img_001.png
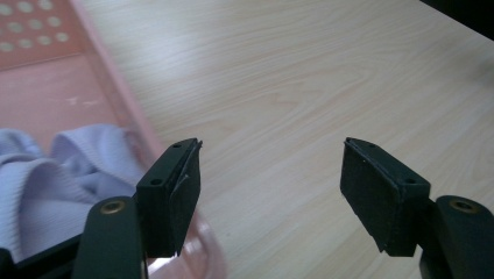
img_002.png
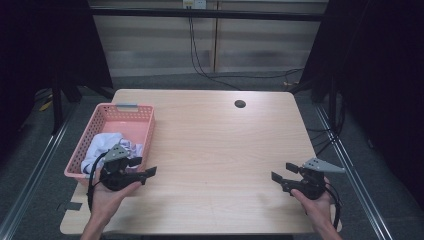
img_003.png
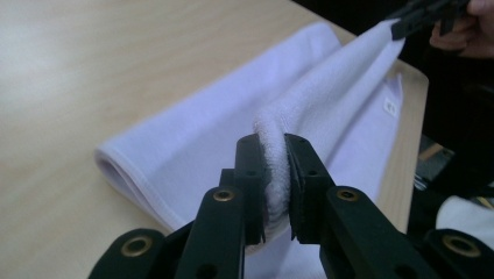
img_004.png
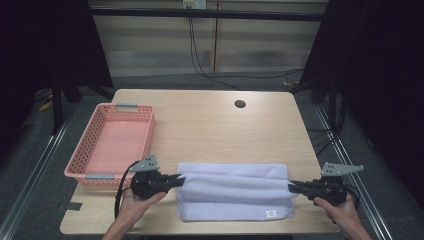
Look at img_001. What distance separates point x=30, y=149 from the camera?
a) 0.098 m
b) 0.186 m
b
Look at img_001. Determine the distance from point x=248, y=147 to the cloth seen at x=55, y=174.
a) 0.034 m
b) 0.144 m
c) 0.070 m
b
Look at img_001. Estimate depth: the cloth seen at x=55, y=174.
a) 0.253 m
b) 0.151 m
b
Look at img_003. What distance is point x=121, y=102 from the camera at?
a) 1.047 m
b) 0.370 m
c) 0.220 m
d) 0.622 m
c
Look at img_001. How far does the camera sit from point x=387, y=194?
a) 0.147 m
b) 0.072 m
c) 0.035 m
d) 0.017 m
b
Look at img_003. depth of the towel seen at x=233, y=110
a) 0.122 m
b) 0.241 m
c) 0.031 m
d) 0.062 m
b
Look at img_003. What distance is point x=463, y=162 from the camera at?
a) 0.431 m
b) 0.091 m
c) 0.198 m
a
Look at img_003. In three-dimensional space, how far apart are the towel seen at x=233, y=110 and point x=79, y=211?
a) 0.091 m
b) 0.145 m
b
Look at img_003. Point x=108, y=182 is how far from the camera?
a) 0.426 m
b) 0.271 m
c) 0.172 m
c
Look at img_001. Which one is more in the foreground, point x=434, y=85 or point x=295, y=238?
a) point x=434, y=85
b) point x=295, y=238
b
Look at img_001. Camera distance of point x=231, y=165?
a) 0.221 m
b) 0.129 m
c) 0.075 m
a
